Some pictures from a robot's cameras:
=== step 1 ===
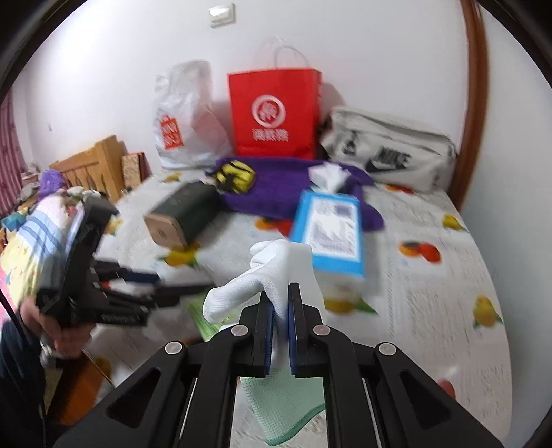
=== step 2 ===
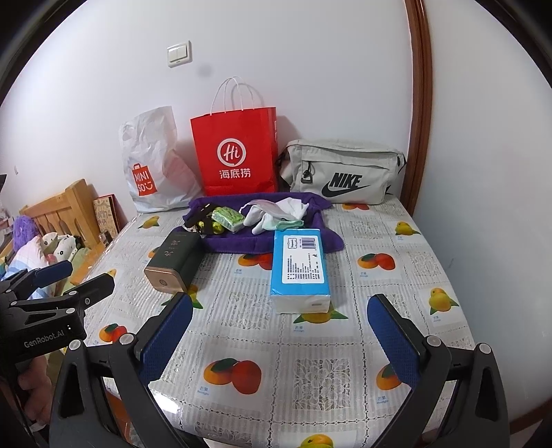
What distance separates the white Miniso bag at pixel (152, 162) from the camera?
Somewhere near 495 mm.
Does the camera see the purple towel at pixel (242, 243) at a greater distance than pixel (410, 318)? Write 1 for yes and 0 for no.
1
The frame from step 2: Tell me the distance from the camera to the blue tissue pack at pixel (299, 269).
About 332 mm.
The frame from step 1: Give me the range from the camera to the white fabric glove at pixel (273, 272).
Its depth is about 119 mm.
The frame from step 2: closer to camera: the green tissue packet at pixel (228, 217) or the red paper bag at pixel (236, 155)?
The green tissue packet.
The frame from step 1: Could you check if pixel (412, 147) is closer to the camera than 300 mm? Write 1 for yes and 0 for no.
0
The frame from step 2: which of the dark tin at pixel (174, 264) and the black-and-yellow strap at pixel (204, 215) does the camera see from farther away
The more distant is the black-and-yellow strap.
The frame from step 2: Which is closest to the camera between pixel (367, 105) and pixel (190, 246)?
Pixel (190, 246) is nearer the lens.
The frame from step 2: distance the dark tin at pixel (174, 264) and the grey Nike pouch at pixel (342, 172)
Estimated: 473 mm.
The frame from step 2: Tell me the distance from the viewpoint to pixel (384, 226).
Looks like 515 mm.
